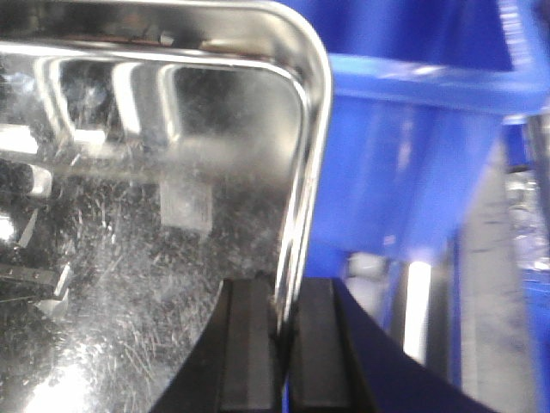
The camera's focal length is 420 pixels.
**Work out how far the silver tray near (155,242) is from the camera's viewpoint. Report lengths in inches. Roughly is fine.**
7 in.

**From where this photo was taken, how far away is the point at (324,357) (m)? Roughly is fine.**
About 0.09 m from the camera.

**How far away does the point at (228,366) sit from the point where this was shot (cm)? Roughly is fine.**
Its depth is about 8 cm.

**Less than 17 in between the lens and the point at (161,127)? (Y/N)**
Y.

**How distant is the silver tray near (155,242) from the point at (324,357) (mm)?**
Close to 107 mm.

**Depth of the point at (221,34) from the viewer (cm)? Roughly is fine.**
The depth is 17 cm.

